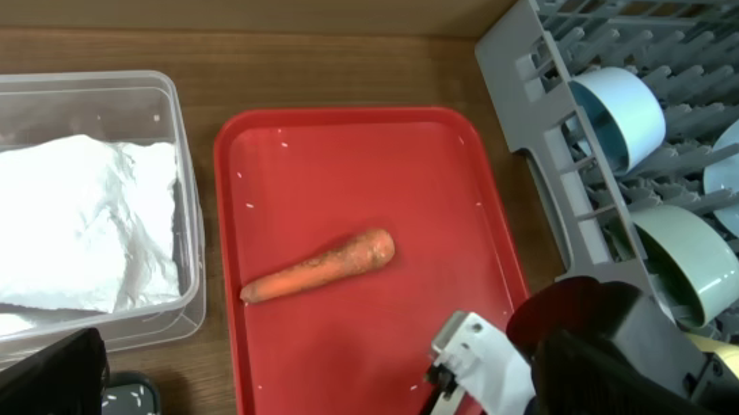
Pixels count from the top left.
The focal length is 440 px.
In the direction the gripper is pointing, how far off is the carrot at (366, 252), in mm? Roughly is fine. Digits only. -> 264
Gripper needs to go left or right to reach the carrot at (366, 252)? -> right
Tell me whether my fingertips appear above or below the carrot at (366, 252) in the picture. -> below
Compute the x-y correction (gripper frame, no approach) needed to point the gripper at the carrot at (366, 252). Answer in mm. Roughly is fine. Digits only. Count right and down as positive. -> (39, 149)
